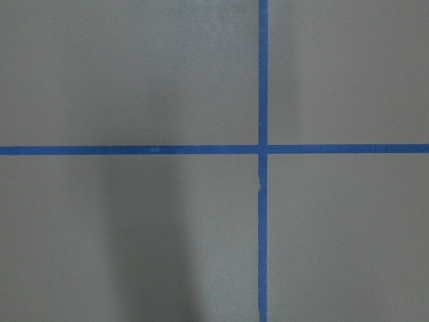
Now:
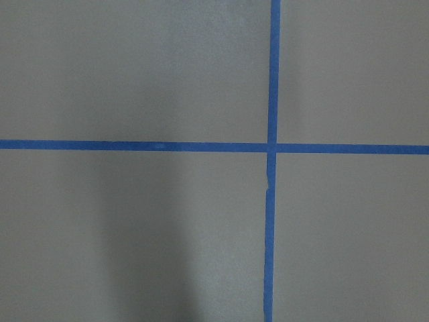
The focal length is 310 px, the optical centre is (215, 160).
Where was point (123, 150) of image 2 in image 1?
[120, 154]
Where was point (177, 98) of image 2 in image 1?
[171, 104]
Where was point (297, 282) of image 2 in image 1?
[291, 280]
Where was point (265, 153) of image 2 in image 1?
[257, 155]
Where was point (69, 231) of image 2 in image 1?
[69, 233]
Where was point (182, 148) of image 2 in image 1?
[176, 151]
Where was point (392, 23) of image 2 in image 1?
[377, 26]
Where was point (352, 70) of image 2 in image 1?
[339, 72]
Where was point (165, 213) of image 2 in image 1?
[161, 214]
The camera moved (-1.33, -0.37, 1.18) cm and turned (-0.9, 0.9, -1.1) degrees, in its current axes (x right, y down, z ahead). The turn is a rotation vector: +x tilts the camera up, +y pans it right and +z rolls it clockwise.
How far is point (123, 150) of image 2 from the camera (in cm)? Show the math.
Match in image 1: (120, 154)
Lens distortion: small
With the camera's turn undone = (120, 154) rotated by (0.9, -0.9, 1.1) degrees = (115, 147)
Parallax in x = 115 - 123 = -8 px, too small to triangulate
Estimated depth ≈ 33.6 cm
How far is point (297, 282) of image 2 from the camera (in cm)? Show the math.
Match in image 1: (291, 280)
Lens distortion: small
With the camera's turn undone = (291, 280) rotated by (0.9, -0.9, 1.1) degrees = (283, 275)
Parallax in x = 283 - 297 = -14 px
Pixels from centre = 283 - 215 = 68 px
Depth = (focal length * move right - pixels from centre * move ahead) / parallax = (310 * (-1.33) - 68 * 1.18) / (-14) = (-412.3 - 80.24) / (-14) = -492.54 / (-14) = 35.2 cm
